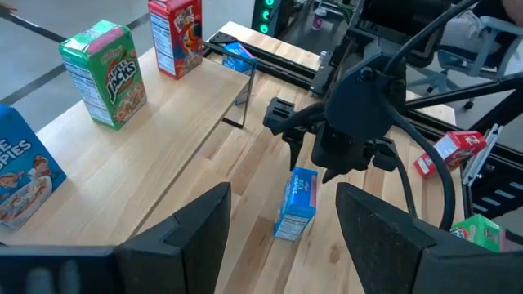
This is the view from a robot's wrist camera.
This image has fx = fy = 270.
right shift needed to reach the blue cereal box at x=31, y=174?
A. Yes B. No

B. No

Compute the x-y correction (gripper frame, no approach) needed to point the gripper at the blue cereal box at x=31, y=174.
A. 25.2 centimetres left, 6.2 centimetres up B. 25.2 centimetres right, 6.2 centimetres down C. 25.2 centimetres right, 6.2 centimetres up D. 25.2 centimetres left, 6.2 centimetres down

D. 25.2 centimetres left, 6.2 centimetres down

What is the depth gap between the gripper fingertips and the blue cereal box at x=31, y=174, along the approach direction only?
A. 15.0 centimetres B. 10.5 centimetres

A. 15.0 centimetres

